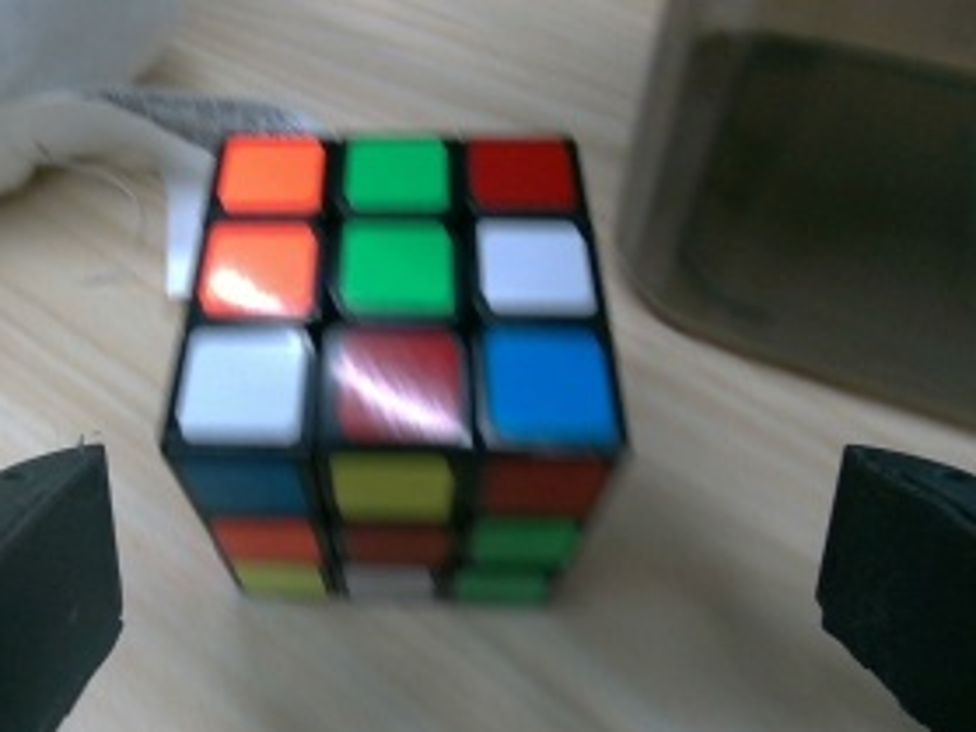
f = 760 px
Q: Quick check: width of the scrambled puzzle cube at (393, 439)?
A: I'd estimate 5.5 cm.
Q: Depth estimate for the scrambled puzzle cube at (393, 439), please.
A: It's about 9.1 cm away.
